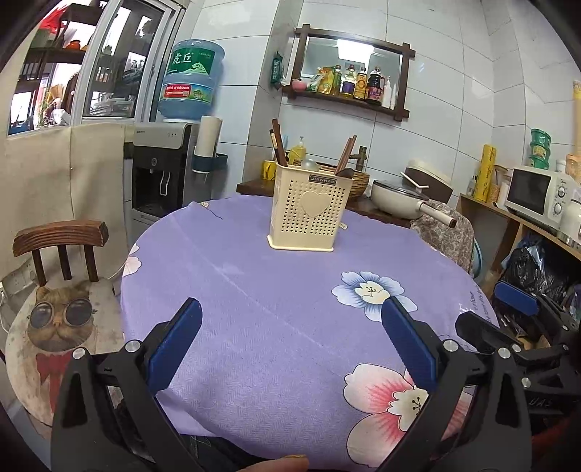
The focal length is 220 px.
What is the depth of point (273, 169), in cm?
121.6
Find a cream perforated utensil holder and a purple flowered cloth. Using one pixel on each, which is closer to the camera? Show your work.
Cream perforated utensil holder: pixel (309, 200), depth: about 39.8 cm
Purple flowered cloth: pixel (291, 364), depth: about 18.8 cm
Compare the depths: 18.8 < 39.8
Answer: purple flowered cloth
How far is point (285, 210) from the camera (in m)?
0.399
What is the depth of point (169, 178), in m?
0.809
